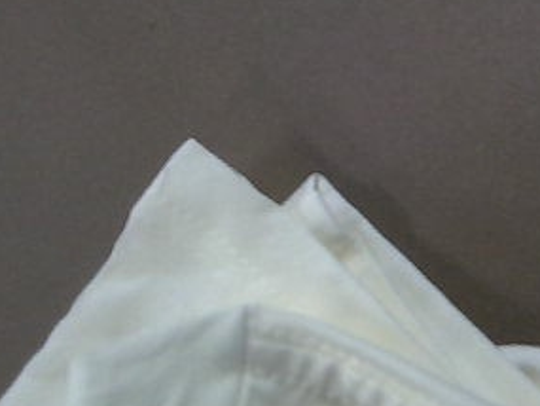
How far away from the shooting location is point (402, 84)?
0.592ft

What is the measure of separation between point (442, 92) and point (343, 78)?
0.071ft

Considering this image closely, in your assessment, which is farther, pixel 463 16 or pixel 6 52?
pixel 6 52

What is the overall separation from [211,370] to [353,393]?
2.8 cm

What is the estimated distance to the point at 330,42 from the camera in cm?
18.7

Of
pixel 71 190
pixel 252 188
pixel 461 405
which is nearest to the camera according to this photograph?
pixel 461 405

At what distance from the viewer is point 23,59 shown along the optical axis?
21.5 centimetres

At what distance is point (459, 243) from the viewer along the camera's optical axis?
175mm

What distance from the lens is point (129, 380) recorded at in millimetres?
178

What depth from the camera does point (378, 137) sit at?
182 millimetres

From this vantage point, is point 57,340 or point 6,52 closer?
point 57,340

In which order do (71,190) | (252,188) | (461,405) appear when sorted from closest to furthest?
(461,405) → (252,188) → (71,190)

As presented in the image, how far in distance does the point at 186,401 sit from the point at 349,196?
0.05 metres

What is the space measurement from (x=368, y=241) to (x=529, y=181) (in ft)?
0.11

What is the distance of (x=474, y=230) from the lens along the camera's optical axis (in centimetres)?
17.4

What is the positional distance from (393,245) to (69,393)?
70 mm

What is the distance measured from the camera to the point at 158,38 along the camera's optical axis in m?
0.20

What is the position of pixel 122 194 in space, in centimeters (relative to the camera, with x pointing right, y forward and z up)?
(-3.3, 20.4, 0.2)

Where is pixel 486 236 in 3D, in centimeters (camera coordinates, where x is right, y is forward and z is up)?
(4.3, 17.4, -0.7)

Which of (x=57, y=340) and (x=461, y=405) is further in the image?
(x=57, y=340)

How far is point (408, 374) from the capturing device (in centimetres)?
16.1

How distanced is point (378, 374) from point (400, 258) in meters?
0.02

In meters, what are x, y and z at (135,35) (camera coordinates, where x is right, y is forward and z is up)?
(-0.031, 0.204, 0.039)
